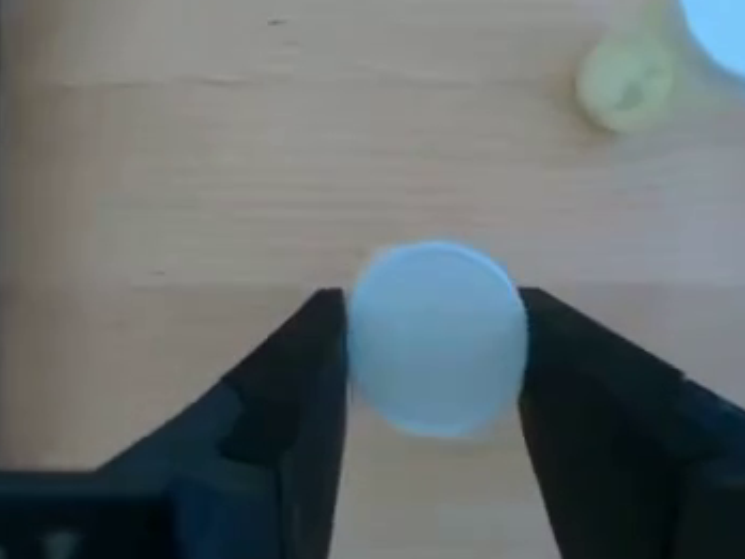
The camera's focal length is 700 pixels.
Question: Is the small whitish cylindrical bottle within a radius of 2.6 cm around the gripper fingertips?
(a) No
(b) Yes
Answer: b

